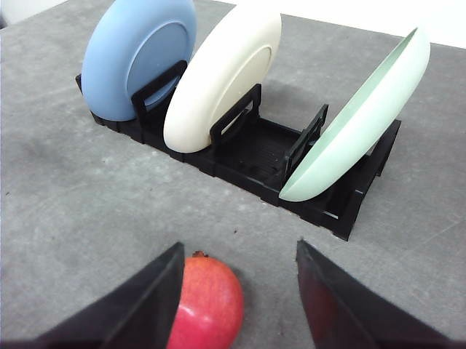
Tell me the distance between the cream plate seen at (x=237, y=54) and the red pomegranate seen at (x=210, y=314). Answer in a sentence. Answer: The actual distance between the cream plate seen at (x=237, y=54) and the red pomegranate seen at (x=210, y=314) is close to 22.3 cm.
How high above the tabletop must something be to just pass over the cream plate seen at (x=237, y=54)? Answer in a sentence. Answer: Measured up from the tabletop, the highest point of the cream plate seen at (x=237, y=54) is at 18.6 cm.
